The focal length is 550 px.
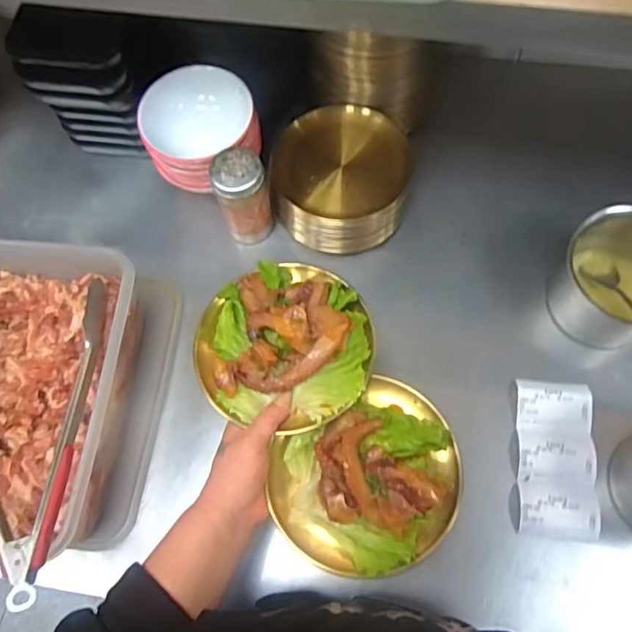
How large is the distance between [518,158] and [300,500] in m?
0.627

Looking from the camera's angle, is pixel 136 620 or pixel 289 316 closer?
pixel 136 620

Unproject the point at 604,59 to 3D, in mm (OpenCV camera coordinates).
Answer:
(388, -344, 746)

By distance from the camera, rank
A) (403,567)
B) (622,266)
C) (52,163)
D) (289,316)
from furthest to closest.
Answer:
(52,163), (622,266), (289,316), (403,567)

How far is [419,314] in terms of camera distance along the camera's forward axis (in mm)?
687

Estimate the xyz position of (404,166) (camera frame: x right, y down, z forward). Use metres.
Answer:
(0.103, -0.175, 0.648)

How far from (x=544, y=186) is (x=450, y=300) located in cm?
18.7

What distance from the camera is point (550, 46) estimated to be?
0.770 m

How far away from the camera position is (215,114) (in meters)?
0.672

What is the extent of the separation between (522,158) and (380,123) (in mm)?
308

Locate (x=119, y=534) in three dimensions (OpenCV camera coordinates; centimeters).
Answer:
(-20.7, 23.0, 58.1)

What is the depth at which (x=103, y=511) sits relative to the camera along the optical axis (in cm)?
57.7

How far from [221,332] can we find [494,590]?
1.216 ft

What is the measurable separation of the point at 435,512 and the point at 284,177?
1.350 feet

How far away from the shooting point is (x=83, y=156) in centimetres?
75.5

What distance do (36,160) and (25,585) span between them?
0.554 metres

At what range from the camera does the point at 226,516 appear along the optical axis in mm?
445

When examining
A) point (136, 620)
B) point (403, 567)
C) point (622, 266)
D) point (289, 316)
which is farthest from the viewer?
point (622, 266)

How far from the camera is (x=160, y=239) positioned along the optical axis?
0.699 meters

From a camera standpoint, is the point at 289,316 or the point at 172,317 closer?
the point at 289,316

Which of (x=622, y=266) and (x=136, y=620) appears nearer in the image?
(x=136, y=620)

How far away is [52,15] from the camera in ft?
2.015

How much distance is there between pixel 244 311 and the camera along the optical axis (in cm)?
53.6
